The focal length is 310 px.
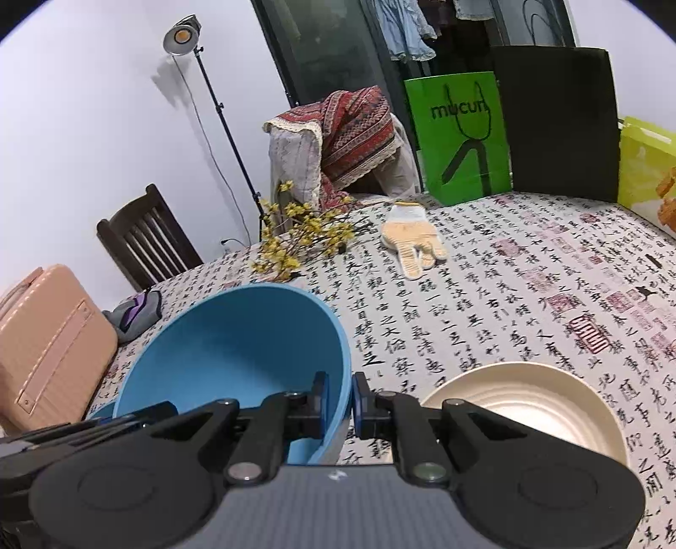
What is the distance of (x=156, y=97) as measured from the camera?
118.7cm

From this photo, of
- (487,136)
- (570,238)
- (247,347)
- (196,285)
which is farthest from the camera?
(196,285)

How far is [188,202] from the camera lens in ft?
4.667

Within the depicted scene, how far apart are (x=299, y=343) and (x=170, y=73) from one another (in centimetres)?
201.5

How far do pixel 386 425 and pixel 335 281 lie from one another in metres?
0.430

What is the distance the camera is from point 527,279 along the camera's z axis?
0.384 metres

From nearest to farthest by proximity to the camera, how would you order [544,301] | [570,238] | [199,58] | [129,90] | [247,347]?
[247,347]
[544,301]
[570,238]
[129,90]
[199,58]

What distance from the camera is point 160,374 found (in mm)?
181

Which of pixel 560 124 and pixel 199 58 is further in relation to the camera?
pixel 199 58

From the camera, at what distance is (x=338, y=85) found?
5.494ft

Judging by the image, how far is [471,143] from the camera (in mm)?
536

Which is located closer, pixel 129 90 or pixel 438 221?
pixel 438 221

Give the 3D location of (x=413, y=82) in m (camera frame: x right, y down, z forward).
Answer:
(0.147, -0.440, 0.493)

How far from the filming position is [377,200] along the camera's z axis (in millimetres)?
1145

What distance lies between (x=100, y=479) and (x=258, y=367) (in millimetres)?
168

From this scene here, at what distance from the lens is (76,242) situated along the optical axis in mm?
650

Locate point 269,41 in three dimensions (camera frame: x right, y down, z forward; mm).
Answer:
(-429, -1625, 1391)

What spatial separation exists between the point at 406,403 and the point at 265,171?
1905mm

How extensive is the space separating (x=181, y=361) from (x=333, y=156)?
1.043 metres

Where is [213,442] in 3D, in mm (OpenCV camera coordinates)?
(-31, 34, 68)

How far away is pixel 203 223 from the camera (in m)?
1.534

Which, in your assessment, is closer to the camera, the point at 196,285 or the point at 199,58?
the point at 196,285

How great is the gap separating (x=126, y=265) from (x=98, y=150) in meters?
0.461
